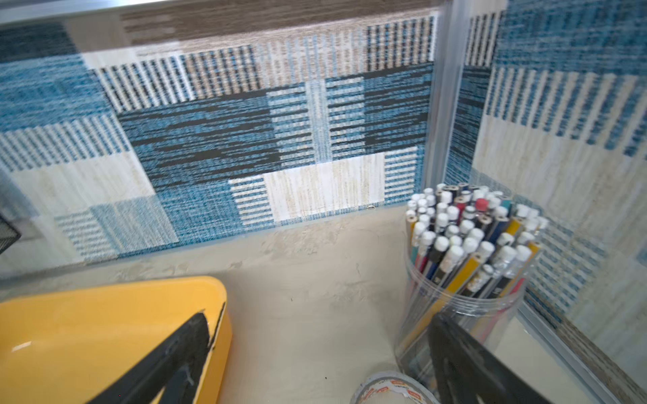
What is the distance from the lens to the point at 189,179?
45.0cm

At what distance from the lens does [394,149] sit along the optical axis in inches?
18.73

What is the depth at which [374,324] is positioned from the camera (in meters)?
0.294

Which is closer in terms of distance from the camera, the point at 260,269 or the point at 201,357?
the point at 201,357

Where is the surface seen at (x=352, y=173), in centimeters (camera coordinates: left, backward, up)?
(-7.1, -48.9, 5.3)

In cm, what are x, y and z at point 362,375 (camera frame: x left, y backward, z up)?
(-4.8, -25.0, -18.1)

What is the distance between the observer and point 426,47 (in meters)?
0.395

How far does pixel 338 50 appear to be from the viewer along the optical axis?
0.381 m

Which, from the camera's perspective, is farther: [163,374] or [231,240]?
[231,240]

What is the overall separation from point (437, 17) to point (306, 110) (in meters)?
0.257

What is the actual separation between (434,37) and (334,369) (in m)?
0.493

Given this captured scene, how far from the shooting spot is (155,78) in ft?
1.201

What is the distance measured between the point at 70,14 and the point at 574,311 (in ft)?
2.301

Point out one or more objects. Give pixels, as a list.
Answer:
- clear cup (465, 290)

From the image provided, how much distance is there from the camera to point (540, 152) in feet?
0.921

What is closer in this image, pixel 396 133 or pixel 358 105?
pixel 358 105

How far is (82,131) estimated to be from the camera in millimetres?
387

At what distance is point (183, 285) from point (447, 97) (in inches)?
20.11
